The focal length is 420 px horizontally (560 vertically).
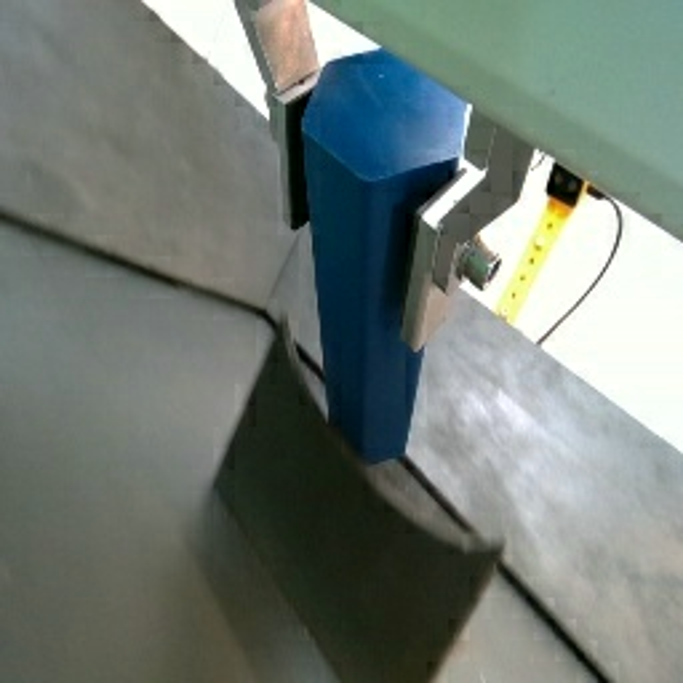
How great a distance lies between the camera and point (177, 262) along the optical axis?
15.73 inches

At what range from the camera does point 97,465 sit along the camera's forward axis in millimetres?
174

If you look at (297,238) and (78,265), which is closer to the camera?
(78,265)

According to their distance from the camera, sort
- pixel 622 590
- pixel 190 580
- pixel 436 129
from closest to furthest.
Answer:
pixel 436 129 < pixel 190 580 < pixel 622 590

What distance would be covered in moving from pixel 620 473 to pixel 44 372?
45.3 cm

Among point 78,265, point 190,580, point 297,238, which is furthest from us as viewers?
point 297,238

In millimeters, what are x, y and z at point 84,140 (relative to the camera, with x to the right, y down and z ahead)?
(-201, -124, 334)

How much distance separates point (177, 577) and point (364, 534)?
7.3 cm

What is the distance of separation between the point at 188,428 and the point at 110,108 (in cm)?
25.0

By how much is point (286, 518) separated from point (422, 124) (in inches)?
5.31

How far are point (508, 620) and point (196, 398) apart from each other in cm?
24.4

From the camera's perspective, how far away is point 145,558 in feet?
0.507

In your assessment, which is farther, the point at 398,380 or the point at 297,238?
the point at 297,238

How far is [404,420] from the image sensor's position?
0.194m

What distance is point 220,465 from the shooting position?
21.1 centimetres

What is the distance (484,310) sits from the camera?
501 mm

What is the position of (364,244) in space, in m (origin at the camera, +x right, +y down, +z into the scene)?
(0.009, -0.022, 0.122)

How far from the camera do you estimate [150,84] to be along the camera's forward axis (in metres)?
0.398

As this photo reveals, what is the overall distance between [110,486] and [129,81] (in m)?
0.318

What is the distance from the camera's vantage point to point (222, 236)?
0.455 metres

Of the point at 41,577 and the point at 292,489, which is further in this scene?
the point at 292,489

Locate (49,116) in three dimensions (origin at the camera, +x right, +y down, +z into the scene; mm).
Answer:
(-215, -130, 313)

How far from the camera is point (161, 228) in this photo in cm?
38.8
